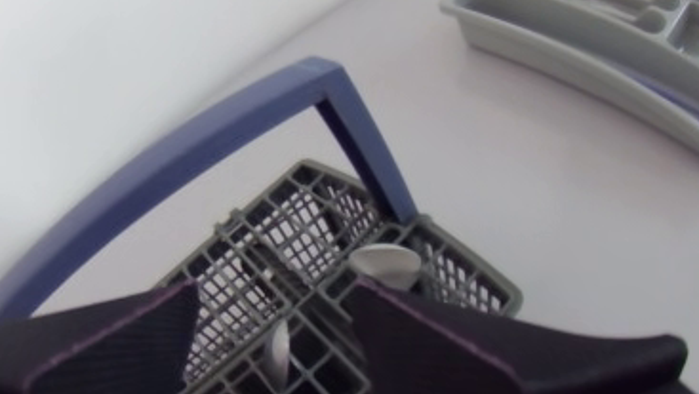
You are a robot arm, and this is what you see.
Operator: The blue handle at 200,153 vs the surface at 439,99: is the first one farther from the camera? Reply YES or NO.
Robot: NO.
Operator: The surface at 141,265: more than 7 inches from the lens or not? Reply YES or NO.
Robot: YES.
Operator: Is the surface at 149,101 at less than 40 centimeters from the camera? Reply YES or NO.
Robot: NO.
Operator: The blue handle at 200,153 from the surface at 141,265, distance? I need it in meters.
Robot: About 0.346 meters apart.
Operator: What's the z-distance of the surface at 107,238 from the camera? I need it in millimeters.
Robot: 108 millimeters.
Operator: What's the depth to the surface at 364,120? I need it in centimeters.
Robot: 15.2 centimeters.
